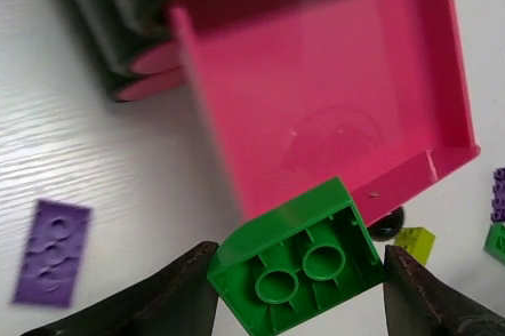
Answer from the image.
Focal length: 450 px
With two side-by-side cameras at this spot, which would have the smaller pixel offset between views: the purple lego near (53, 256) or the green lego near (296, 262)?
1) the purple lego 2) the green lego
1
If this photo were printed and then turned round through a full circle, which side would the purple lego near (53, 256) be on, left or right?
1) left 2) right
1
If this photo were mirrored left-to-right, would the purple lego near (53, 256) then appear to the left of the green lego near (296, 262)?
1) no 2) yes
1
